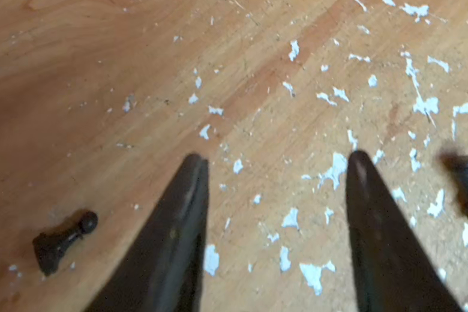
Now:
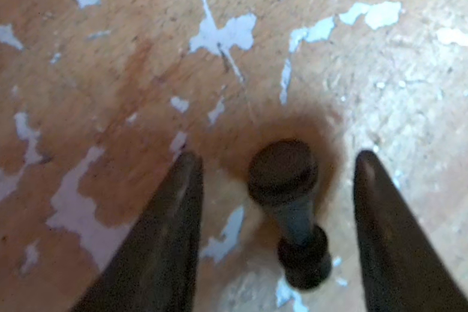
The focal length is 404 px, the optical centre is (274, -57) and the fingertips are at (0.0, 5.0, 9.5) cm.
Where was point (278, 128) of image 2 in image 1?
[453, 151]
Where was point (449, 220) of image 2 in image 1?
out of view
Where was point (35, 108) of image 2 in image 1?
[355, 129]
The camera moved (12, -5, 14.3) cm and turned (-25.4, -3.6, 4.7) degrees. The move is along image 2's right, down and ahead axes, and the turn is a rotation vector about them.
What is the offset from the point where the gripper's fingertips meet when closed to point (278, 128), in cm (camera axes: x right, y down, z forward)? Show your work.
Same point in image 1: (453, 151)
Lens distortion: small
Without the rotation = (453, 151) rotated by (25.4, 3.6, -4.7) degrees = (472, -56)
Parallax in x = 472 - 278 = 194 px
Pixels from centre = 472 - 274 = 198 px
Depth = (focal length * move right - pixels from centre * move ahead) / parallax = (404 * 12 - 198 * 14.3) / 194 = (4848 - 2831.4) / 194 = 2016.6 / 194 = 10.4 cm
Right of the camera ~ 0.1 cm
Down from the camera ~ 4.4 cm
Offset = (right, down, depth) - fingertips = (0.1, 4.4, 10.4) - (0.0, 5.0, 9.5) = (0.1, -0.6, 0.9) cm
Between the fingers? maybe
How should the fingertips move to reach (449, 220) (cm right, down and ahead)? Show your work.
Same point in image 1: out of view, so can't triangulate
Depth by eye ~ 10.8 cm
Right of the camera ~ 4.7 cm
Down from the camera ~ 6.9 cm
Offset = (right, down, depth) - fingertips = (4.7, 6.9, 10.8) - (0.0, 5.0, 9.5) = (4.7, 1.9, 1.3) cm
Between the fingers? no
